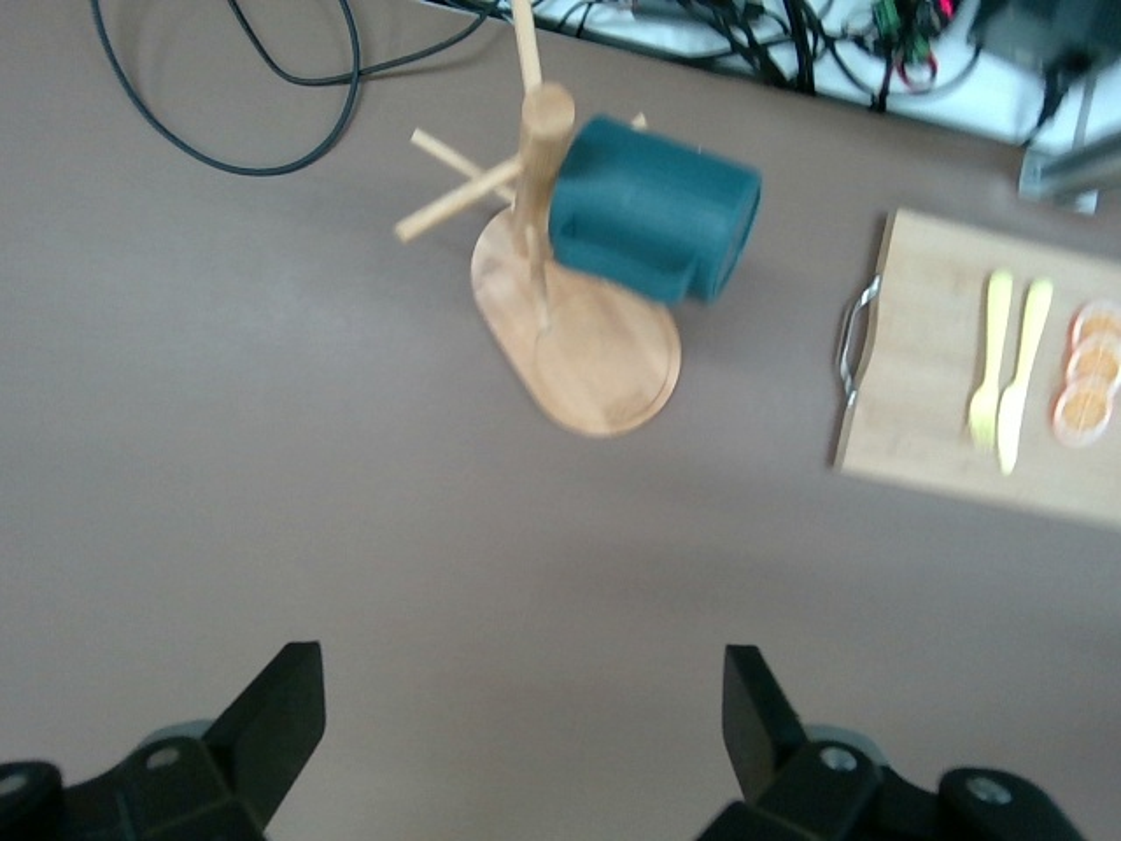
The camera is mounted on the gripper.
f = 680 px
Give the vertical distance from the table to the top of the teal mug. Approximately 27.4 centimeters
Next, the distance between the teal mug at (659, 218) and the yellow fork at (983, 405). Approximately 44.8 centimeters
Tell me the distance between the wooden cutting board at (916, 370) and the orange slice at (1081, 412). Approximately 16.7 centimeters
